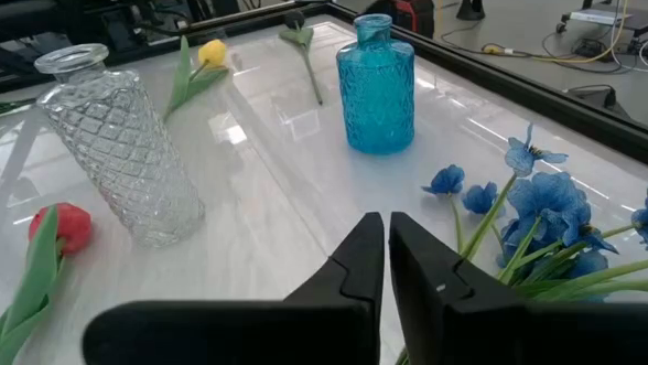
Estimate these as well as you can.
Placing cropped thumbnails of the dark bloom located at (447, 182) and the broad green leaf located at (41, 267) side by side in their original left-to-right order, which would be at the right end, the broad green leaf or the dark bloom? Answer: The dark bloom.
If one arm comes in from the left edge of the photo and another from the right, which arm is farther from the broad green leaf, left or right? Answer: Right.
From the camera's view, if the gripper moved a little leftward, would the space between it and the dark bloom get larger or smaller? Answer: Larger.
